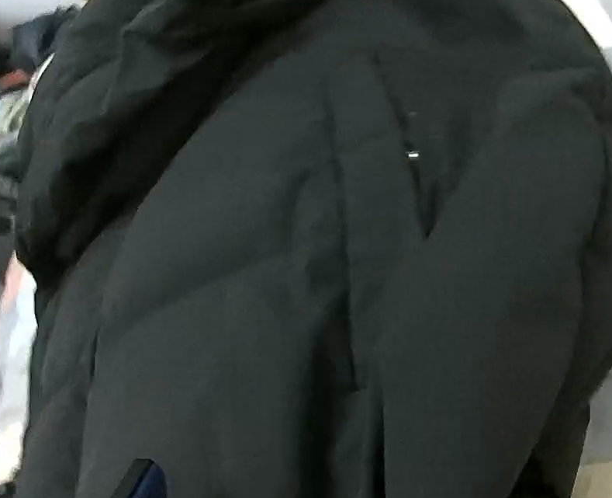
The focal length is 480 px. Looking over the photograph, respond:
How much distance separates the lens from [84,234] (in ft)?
1.277

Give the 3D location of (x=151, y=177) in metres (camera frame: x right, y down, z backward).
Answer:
(-0.113, -0.056, -0.340)

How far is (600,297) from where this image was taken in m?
0.102

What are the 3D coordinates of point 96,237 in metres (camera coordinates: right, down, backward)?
(-0.182, -0.016, -0.390)

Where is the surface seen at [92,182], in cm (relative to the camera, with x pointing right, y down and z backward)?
(-16.3, -5.7, -34.2)

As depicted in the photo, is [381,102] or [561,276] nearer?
[561,276]

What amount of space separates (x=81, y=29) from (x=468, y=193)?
1.110 ft

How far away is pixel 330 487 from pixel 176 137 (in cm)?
25.9

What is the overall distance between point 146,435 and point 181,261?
85 mm

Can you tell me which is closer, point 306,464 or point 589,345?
point 589,345

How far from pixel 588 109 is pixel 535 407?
0.291 ft

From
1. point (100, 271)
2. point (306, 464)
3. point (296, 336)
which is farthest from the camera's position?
point (100, 271)

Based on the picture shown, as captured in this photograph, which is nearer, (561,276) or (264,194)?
(561,276)

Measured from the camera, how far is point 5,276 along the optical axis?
2.076 meters

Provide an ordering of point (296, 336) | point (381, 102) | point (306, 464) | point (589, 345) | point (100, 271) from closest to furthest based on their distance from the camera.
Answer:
point (589, 345) < point (306, 464) < point (296, 336) < point (381, 102) < point (100, 271)

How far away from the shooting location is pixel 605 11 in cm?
16.4

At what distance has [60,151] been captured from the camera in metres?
0.325

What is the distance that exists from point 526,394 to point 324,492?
69 millimetres

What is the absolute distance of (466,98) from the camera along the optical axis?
6.60 inches

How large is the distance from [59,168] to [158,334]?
201mm

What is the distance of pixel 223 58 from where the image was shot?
0.283 meters

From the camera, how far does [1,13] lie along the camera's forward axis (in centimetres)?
173.0

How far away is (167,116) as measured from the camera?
1.001ft
